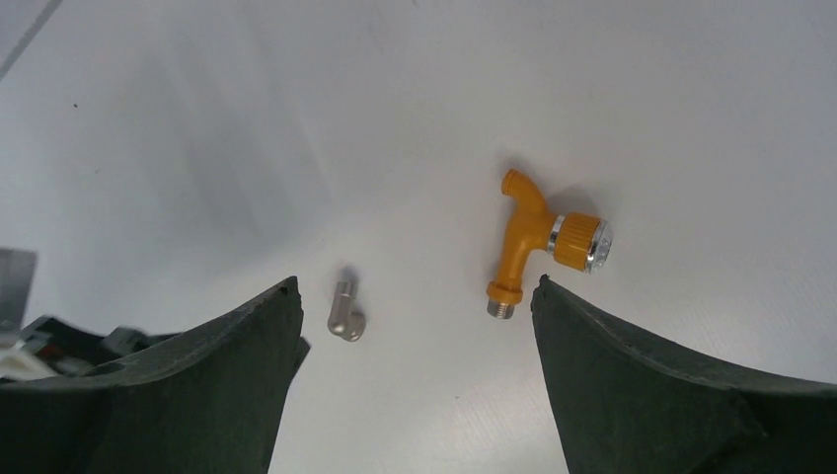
Pulling the orange faucet toward the side edge of the photo it's farthest from: right or left? Answer: left
From the camera's view, which side of the grey fitting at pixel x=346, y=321 faces away from the orange faucet, right or left, so a sideways reach there won't hit the orange faucet? Answer: left
